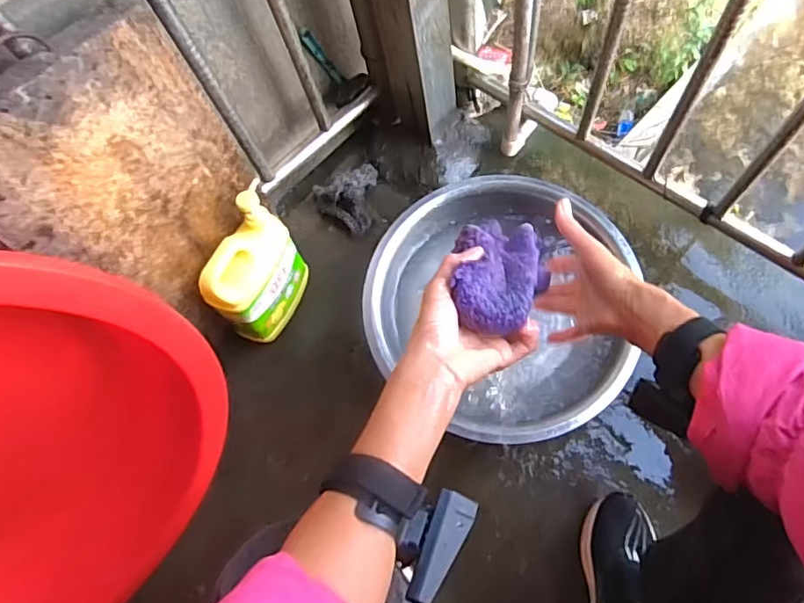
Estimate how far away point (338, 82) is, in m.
0.887
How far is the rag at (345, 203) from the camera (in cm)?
97.3
